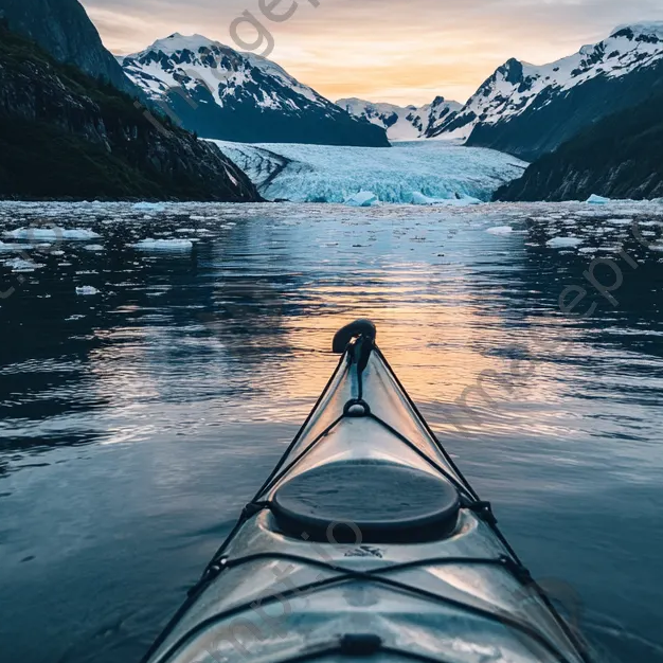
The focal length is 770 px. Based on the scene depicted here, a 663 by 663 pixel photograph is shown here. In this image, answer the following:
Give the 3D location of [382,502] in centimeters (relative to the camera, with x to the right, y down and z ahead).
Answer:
(24, 77, 362)

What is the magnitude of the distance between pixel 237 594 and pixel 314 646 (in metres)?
0.62

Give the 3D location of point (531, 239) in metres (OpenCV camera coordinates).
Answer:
(8.64, -3.96, 32.79)

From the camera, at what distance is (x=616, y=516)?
203 inches

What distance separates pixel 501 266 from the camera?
71.4ft

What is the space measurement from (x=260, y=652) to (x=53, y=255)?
22.7 m

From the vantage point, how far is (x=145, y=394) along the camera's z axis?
27.3 ft

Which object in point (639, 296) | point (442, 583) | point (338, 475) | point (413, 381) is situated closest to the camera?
point (442, 583)

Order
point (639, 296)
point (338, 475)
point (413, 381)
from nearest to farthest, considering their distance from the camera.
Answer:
point (338, 475) < point (413, 381) < point (639, 296)

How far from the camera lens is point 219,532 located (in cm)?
505

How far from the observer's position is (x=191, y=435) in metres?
6.98

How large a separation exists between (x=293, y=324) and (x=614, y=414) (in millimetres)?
5931

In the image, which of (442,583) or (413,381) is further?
(413,381)

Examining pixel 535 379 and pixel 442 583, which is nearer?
pixel 442 583

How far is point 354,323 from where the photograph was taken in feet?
21.2

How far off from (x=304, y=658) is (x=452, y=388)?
6240mm

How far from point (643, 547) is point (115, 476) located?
147 inches

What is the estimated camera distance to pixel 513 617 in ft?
9.12

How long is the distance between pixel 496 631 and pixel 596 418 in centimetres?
499

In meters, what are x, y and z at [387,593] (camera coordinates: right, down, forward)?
(0.20, 0.93, 2.87)

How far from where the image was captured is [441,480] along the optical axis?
3962 millimetres

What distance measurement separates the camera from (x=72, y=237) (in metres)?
29.9

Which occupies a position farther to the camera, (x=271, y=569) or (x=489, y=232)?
(x=489, y=232)
